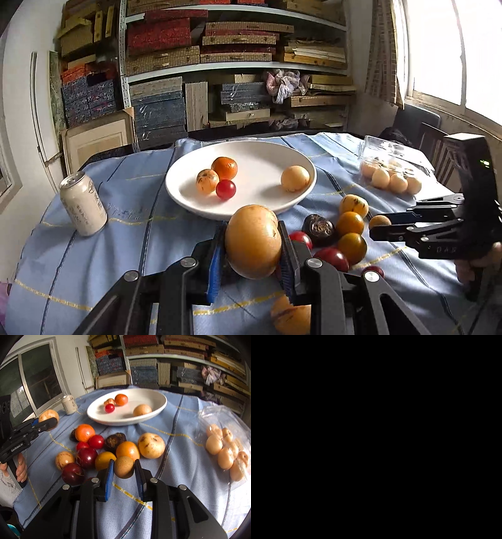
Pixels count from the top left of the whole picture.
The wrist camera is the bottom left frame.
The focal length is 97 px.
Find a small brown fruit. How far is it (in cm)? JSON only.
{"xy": [124, 466], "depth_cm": 10.4}
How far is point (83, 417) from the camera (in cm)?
33.3
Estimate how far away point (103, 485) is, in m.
0.072
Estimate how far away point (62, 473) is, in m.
0.127
